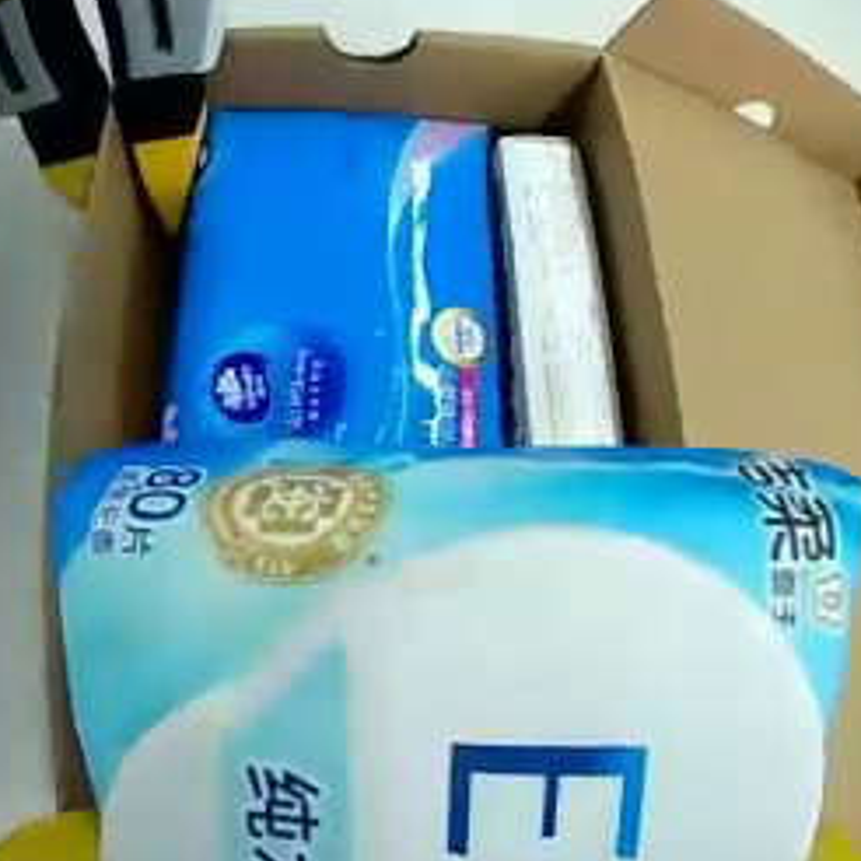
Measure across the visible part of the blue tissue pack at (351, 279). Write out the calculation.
Physical size: about 9.5 cm
Opposite edges: (182, 273), (496, 285)
Size in pixels = sqrt((496 - 182)^2 + (285 - 273)^2) = 314 px
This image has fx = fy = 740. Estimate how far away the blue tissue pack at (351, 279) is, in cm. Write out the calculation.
Distance = focal length * physical size / size in pixels = 740 * 9.5 / 314 = 22.4 cm
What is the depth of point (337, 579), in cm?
6.9
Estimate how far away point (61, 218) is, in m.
0.27
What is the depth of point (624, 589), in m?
0.06
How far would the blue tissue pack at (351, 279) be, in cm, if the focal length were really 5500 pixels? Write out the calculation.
Distance = focal length * physical size / size in pixels = 5500 * 9.5 / 314 = 166.4 cm
